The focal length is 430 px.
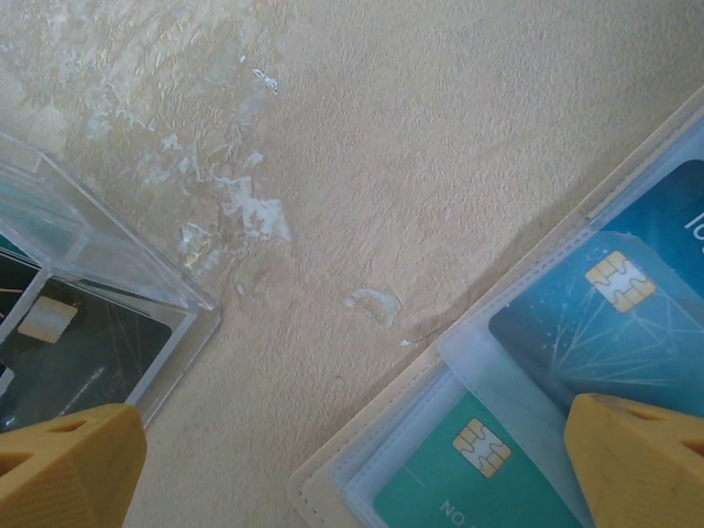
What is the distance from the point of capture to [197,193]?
135mm

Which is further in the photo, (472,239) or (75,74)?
(75,74)

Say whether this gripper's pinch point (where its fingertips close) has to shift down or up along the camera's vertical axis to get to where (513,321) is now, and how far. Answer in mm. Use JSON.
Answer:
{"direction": "up", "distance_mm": 20}

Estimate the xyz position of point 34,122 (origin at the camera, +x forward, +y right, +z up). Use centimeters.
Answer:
(15.6, -11.6, 5.1)

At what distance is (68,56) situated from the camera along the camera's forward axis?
0.156 meters

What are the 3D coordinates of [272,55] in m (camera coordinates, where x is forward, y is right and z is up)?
(0.135, -0.024, 0.065)

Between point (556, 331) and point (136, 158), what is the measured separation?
0.136 m

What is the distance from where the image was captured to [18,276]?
0.096 meters

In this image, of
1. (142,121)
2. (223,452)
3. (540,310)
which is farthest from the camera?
(142,121)

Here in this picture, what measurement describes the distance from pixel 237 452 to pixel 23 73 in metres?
0.161

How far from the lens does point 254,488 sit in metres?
0.118

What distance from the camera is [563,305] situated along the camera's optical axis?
97 mm

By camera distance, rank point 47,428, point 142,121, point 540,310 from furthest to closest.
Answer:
1. point 142,121
2. point 540,310
3. point 47,428

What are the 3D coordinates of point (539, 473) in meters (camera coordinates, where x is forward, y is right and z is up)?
(0.094, 0.043, -0.047)

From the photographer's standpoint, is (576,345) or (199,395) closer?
(576,345)

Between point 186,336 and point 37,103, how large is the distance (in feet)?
0.359

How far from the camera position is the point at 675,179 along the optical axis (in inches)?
3.70

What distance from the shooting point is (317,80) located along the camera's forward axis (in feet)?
0.426

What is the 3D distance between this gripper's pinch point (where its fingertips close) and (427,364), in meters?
0.027

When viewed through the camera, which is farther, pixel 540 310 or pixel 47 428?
pixel 540 310

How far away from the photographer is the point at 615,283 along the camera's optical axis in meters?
0.095

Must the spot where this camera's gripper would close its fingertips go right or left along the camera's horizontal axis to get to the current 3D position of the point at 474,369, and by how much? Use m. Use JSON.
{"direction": "right", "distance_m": 0.030}

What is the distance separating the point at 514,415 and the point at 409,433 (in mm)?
26

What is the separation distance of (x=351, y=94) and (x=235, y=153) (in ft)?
0.131

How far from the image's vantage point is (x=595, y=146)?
0.354 feet

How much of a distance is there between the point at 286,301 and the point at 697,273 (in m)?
0.098

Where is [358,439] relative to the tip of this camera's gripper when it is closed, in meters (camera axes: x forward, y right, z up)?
(0.019, 0.002, -0.013)
